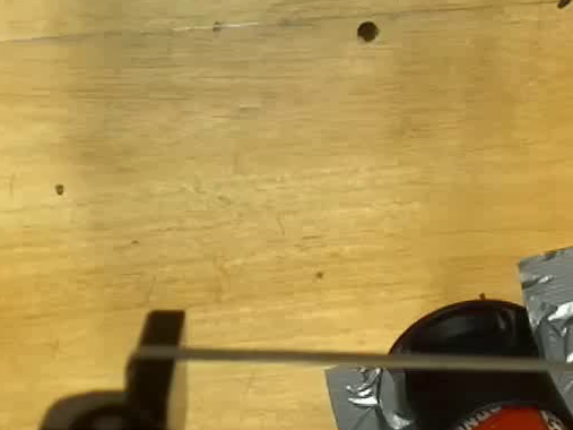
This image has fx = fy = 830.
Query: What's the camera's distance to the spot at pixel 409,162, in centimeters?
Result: 42
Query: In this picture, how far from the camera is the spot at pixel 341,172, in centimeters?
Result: 42
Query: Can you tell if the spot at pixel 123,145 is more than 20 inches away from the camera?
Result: No
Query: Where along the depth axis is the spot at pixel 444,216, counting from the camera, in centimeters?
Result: 44
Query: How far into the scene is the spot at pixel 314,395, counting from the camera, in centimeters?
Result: 49
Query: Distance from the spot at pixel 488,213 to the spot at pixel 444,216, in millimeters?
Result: 23
